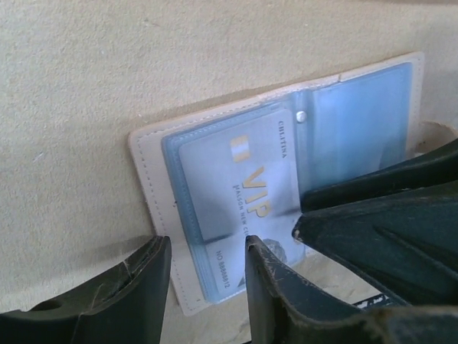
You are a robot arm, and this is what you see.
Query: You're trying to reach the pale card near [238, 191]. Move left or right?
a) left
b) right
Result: b) right
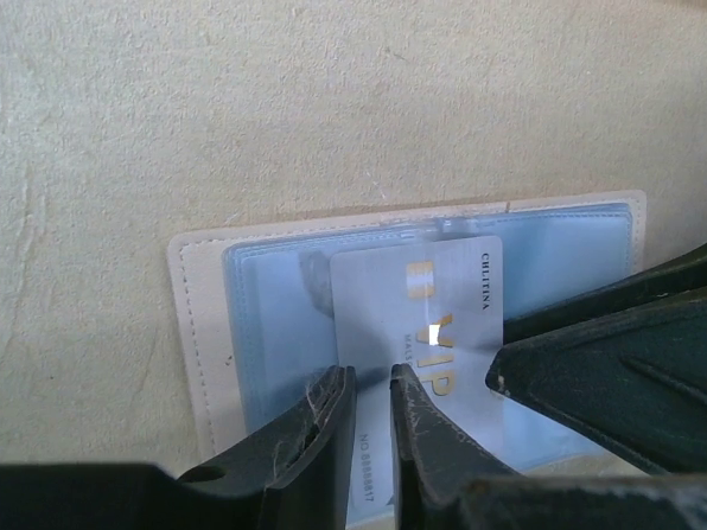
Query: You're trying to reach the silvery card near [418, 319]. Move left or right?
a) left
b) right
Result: b) right
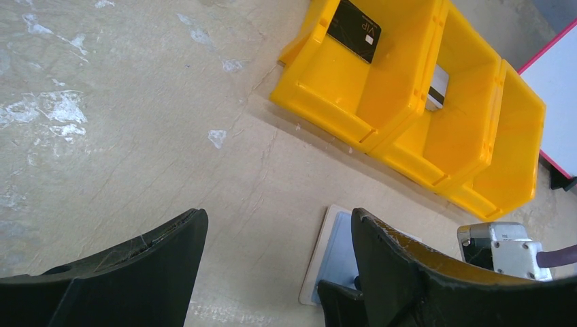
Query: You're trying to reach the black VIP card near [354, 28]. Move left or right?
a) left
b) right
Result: b) right
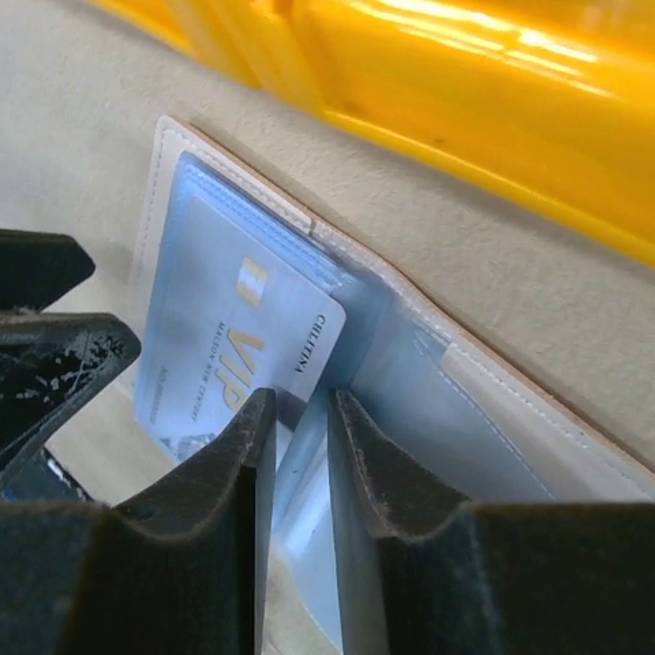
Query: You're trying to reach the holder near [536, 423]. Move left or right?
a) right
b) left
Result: a) right
